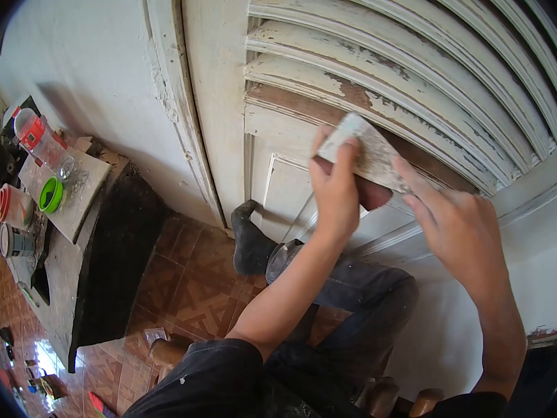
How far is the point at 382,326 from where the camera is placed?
1.330 feet

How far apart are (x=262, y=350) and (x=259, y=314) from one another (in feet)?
0.236

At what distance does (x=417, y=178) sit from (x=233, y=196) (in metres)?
0.496

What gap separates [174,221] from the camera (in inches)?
39.86

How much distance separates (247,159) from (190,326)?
2.790 feet

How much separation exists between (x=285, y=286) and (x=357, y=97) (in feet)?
0.835

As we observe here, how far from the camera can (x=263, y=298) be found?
293 mm

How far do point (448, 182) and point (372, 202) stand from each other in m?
0.175

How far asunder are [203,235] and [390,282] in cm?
86.5

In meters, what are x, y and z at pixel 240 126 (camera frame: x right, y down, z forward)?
(-0.063, -0.134, 0.328)

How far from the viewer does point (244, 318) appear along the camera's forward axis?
0.301 meters

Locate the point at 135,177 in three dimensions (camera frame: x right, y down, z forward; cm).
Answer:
(-54.6, -11.9, 68.0)

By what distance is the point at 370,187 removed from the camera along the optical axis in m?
0.221

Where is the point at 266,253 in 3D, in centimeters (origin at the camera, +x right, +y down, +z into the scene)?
(-2.9, 10.9, 51.5)

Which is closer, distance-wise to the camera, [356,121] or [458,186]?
[356,121]

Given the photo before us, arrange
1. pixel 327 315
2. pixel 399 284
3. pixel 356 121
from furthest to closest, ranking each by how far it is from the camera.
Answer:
1. pixel 327 315
2. pixel 399 284
3. pixel 356 121

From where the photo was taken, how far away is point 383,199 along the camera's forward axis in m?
0.226

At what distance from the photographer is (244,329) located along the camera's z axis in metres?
0.289

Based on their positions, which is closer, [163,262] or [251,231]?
[251,231]

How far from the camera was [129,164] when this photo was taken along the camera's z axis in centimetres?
62.5

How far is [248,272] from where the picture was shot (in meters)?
0.507

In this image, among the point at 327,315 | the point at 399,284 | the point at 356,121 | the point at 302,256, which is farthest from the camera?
the point at 327,315
